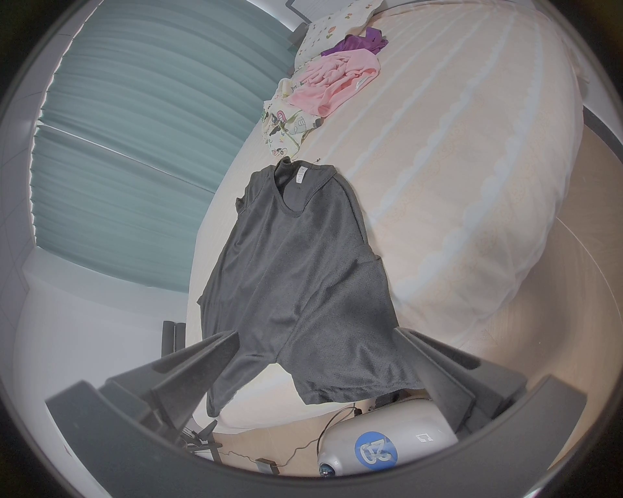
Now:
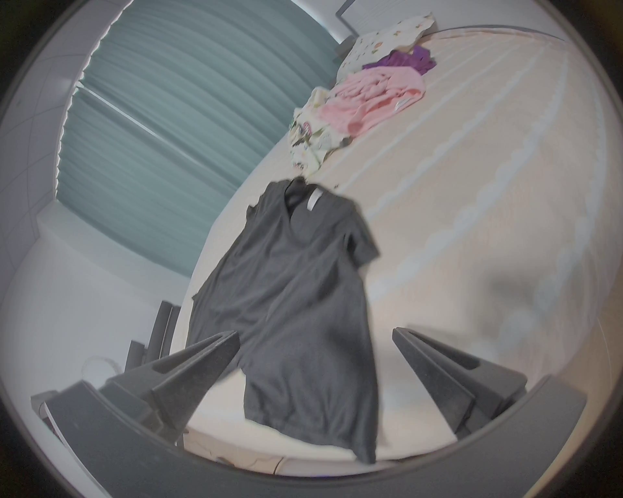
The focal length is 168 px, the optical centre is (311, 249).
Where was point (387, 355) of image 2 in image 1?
[389, 263]
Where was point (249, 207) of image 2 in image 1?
[237, 200]
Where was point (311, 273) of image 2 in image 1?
[313, 228]
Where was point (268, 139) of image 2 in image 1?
[238, 138]
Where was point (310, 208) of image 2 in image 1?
[299, 182]
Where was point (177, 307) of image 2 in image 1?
[181, 324]
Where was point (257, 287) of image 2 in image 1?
[265, 260]
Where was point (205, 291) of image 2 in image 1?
[210, 289]
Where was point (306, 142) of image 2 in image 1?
[282, 129]
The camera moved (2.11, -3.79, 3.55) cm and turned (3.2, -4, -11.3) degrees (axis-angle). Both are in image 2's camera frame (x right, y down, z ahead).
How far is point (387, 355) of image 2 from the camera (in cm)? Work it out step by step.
Same point in image 1: (389, 263)
Lens distortion: too large to triangulate
Estimated depth ≈ 9.6 cm
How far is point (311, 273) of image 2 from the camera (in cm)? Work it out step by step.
Same point in image 1: (313, 228)
Lens distortion: small
With the camera's turn undone = (313, 228) rotated by (-3.2, 4, 11.3) degrees = (328, 239)
Disparity in y = 239 − 273 = -34 px
Pixels from centre = 239 − 249 = -10 px
Depth = (focal length × move down − pixels from centre × move ahead) / disparity = (168 × (-3.79) − (-10) × 3.55) / (-34) = (-636.72 − (-35.5)) / (-34) = -601.22 / (-34) = 17.7 cm
